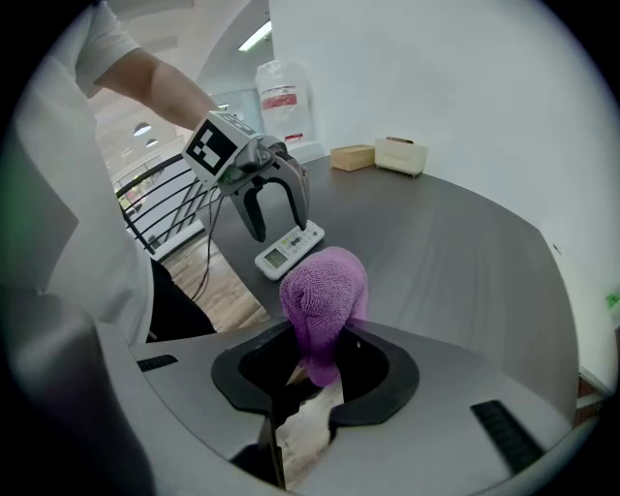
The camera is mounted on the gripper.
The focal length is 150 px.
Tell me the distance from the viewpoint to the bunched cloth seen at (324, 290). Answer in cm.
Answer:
about 8.0 centimetres
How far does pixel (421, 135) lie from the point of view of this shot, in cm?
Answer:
about 44.9 centimetres
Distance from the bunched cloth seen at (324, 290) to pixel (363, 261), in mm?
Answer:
about 171 millimetres
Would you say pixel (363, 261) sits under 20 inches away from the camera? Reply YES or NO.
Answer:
YES
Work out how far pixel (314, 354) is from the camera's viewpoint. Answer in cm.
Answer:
about 8.7 centimetres
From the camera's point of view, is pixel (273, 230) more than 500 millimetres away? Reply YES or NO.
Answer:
NO
